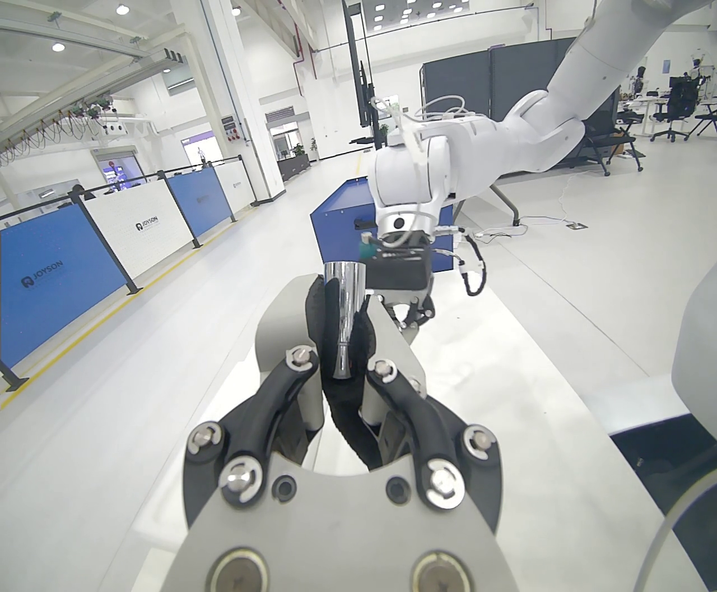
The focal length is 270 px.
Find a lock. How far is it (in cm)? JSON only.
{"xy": [345, 296], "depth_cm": 12.3}
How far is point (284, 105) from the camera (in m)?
6.499
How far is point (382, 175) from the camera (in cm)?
33.7
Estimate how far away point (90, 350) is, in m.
2.151
